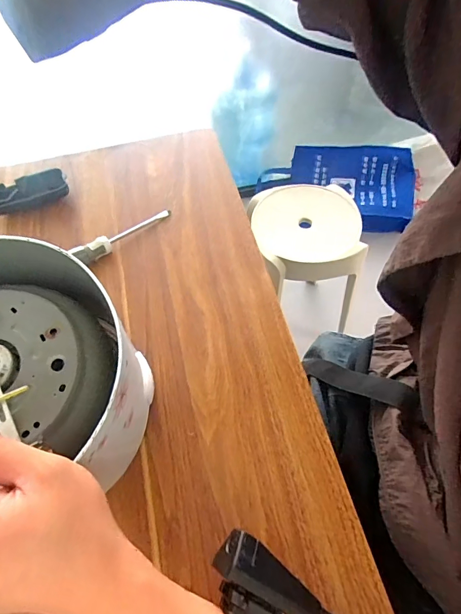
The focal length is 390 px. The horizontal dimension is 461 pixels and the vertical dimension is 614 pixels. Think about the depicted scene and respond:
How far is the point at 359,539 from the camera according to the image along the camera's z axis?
1.060ft

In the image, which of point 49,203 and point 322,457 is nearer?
point 322,457

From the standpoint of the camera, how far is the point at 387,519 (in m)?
0.383

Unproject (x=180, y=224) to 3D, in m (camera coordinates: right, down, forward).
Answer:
(-0.070, -0.113, 0.527)

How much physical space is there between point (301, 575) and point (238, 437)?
0.394 feet

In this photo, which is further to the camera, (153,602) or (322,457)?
(322,457)

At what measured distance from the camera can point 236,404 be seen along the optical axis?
0.388 meters

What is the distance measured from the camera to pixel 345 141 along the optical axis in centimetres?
151.2

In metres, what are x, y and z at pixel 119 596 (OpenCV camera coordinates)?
(-0.060, 0.155, 0.201)

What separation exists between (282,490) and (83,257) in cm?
35.2

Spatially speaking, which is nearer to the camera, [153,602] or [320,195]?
[153,602]

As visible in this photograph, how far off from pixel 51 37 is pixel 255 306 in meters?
0.316

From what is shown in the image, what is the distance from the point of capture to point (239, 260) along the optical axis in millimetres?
492

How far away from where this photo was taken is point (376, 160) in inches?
59.11

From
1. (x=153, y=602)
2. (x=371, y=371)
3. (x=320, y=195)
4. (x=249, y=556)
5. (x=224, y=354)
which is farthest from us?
(x=320, y=195)

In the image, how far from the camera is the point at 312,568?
0.313m

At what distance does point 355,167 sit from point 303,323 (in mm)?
686

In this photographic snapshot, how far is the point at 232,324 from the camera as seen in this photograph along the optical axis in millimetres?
443

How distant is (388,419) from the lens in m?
0.409

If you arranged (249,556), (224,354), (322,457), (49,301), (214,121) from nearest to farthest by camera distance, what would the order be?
(249,556)
(49,301)
(322,457)
(224,354)
(214,121)

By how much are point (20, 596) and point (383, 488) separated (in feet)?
1.119

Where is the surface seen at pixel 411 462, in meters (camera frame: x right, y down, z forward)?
(0.171, 0.148, 0.372)

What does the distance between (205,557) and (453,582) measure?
217 millimetres
